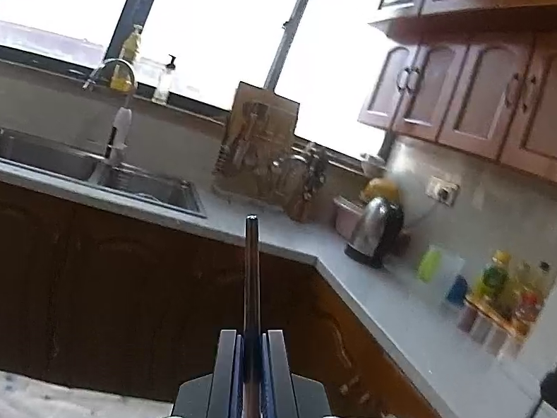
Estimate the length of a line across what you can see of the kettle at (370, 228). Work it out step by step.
Actual size ≈ 14.6 cm
Opposite edges: (356, 221), (394, 241)
Apparent size = √((394 − 356)² + (241 − 221)²) = 43 px
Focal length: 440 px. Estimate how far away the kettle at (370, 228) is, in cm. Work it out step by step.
Distance = focal length × actual size ÷ apparent size = 440 × 14.6 ÷ 43 = 149.4 cm
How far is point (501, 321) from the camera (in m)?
0.991
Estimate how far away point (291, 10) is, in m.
1.767
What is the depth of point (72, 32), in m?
1.575
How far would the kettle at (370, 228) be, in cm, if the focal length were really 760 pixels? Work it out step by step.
Distance = focal length × actual size ÷ apparent size = 760 × 14.6 ÷ 43 = 258.0 cm
